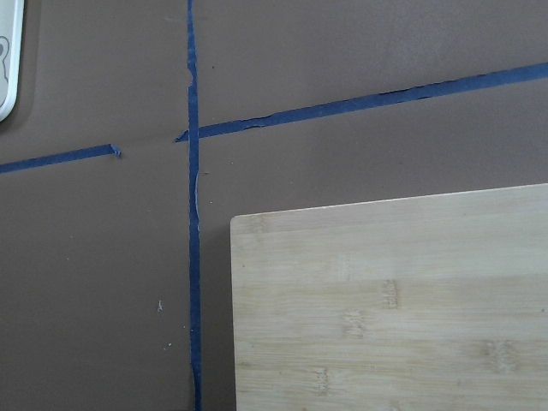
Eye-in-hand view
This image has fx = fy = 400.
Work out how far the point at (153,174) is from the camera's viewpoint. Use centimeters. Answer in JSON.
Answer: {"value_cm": 36.4}
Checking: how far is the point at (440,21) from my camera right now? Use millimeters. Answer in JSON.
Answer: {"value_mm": 296}
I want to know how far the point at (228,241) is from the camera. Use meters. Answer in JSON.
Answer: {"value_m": 0.328}
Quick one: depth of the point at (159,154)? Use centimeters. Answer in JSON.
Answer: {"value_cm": 36.5}
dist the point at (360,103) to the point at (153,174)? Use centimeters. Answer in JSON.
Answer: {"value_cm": 19.4}
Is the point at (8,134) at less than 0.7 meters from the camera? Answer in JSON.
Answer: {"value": true}
